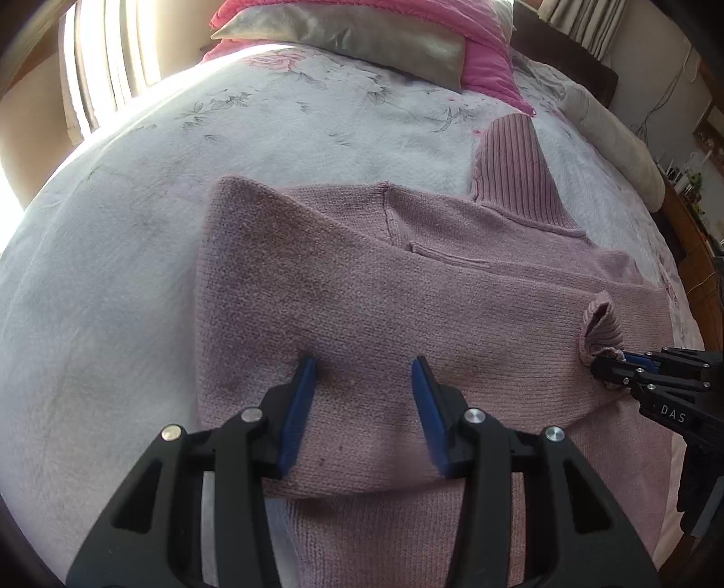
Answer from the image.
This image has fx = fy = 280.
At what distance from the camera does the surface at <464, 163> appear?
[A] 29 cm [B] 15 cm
A
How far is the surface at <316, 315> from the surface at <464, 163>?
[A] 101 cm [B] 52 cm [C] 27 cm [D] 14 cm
C
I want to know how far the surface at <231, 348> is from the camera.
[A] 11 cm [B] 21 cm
A
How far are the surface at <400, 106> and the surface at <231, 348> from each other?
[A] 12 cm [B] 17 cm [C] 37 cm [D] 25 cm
C
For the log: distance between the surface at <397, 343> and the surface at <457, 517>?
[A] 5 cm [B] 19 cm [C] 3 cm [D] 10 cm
D
